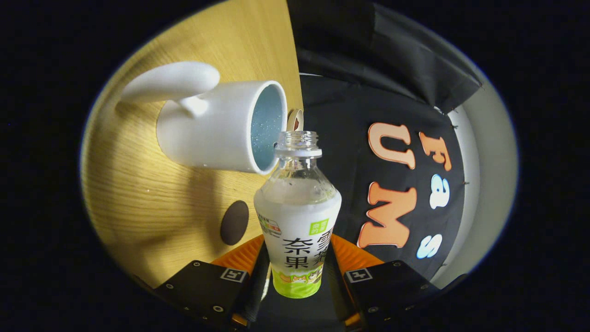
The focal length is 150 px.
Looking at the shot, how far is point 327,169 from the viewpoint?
687mm

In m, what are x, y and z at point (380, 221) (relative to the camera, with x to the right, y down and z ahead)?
(0.374, 0.257, 0.585)

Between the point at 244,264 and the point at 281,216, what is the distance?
5.4 cm

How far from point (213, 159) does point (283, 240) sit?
7.0 centimetres

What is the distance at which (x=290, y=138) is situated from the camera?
0.290 feet

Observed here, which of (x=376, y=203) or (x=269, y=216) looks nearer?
(x=269, y=216)

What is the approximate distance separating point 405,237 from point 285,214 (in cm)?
79.8

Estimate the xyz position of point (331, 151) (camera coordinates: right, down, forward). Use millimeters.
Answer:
(155, -111, 716)

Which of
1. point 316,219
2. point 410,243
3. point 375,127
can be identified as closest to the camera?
point 316,219

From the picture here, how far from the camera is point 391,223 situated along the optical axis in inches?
22.72

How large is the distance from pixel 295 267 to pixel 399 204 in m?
0.71

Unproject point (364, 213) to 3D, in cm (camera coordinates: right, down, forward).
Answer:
(29.1, 21.0, 60.4)

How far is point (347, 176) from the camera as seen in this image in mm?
666

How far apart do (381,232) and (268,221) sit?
27.09 inches

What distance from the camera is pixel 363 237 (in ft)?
1.87

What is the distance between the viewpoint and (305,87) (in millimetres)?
868

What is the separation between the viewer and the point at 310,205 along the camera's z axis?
0.264 ft

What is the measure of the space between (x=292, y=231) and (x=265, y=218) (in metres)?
0.02

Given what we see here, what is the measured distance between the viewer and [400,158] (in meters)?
0.68

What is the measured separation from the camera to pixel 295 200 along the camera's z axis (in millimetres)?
82

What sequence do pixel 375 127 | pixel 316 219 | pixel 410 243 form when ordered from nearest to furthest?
pixel 316 219, pixel 410 243, pixel 375 127

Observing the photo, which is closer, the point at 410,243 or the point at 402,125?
the point at 410,243
